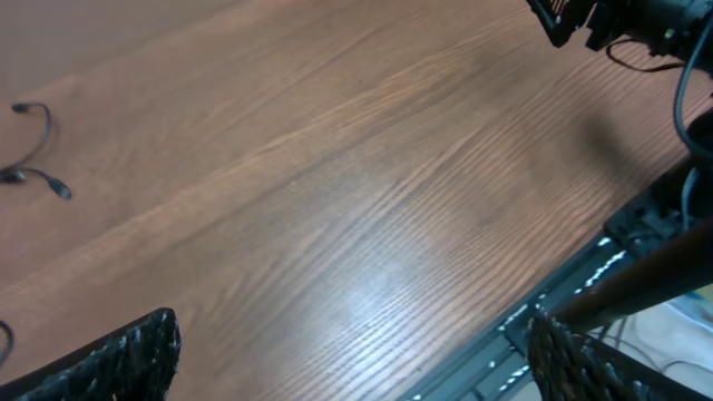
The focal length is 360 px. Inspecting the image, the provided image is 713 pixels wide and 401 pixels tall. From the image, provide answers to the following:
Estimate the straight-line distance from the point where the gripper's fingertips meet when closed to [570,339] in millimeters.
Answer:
50

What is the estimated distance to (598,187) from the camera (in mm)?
457

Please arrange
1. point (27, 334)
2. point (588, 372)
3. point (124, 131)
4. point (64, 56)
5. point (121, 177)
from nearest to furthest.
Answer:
point (588, 372) < point (27, 334) < point (121, 177) < point (124, 131) < point (64, 56)

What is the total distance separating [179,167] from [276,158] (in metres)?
0.141

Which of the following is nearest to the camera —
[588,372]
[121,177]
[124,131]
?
[588,372]

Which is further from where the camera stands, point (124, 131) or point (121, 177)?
point (124, 131)

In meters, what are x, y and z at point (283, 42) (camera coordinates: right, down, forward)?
(-0.133, -0.284, 0.648)

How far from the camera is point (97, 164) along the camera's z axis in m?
0.530

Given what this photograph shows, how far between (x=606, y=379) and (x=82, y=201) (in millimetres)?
609

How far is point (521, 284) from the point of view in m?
0.402

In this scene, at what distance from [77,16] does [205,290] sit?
1.759 ft

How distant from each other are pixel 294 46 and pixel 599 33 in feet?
1.537

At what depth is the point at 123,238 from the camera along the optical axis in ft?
1.519

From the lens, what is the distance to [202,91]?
1.953ft

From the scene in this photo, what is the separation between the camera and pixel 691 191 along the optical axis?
1.214ft

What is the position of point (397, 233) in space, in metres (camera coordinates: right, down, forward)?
(0.048, 0.039, 0.443)

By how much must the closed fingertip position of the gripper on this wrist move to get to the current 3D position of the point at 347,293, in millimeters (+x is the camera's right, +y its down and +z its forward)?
(-11, 71, 314)

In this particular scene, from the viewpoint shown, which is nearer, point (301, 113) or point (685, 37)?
point (685, 37)

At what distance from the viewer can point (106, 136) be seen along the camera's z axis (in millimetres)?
559

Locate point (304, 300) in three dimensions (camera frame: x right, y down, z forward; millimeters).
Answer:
(-60, 112, 408)

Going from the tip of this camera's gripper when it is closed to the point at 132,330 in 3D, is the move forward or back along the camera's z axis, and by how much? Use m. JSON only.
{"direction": "back", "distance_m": 0.018}

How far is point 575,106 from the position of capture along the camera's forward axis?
0.528 metres

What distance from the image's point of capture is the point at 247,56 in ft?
2.086

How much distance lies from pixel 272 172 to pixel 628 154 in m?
0.482

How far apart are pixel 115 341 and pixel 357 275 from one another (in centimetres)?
35.6

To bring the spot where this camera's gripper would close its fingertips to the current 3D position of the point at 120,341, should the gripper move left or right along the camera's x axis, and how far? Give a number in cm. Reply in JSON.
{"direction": "left", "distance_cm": 4.7}

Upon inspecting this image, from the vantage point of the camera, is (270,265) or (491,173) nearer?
(270,265)
